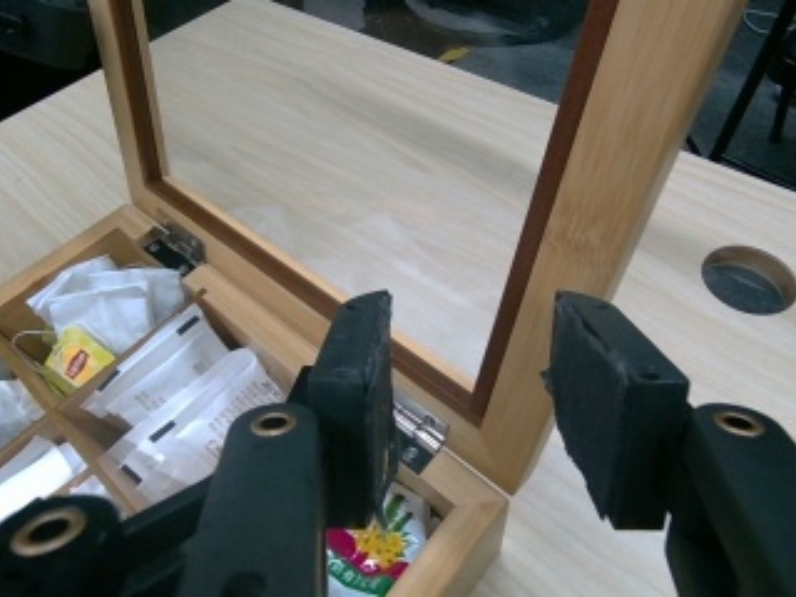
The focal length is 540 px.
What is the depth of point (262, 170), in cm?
38.9
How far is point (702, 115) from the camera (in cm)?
135.4
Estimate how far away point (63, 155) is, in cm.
41.8
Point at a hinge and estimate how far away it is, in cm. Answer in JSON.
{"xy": [175, 247], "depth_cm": 24.5}
